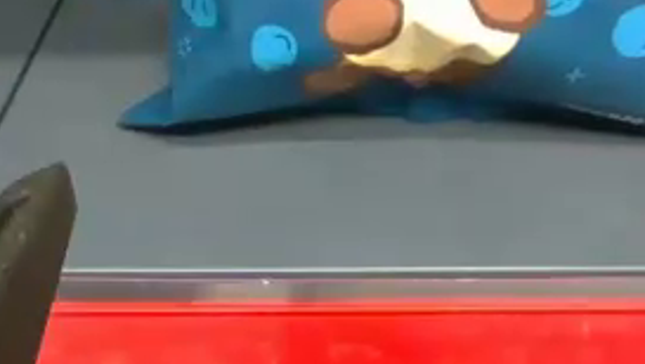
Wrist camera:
(1) How far off is the spot at pixel x=353, y=329 from the red strip @ x=372, y=360? In inches, please.
Solution: 0.5 inches
(2) How far would I have to move to get from the spot at pixel x=407, y=36 to the spot at pixel x=391, y=150 in a straight line? In inches, please.
Solution: 2.0 inches
(3) please estimate depth for the spot at pixel x=643, y=124
In inches, please.
Solution: 10.9 inches
(4) From this vantage point, how far off is the spot at pixel x=483, y=329? In inches, please.
Solution: 8.9 inches
(5) Work out how far the red strip @ x=372, y=360 is from the camera's viewpoint. In inches, please.
Solution: 9.1 inches
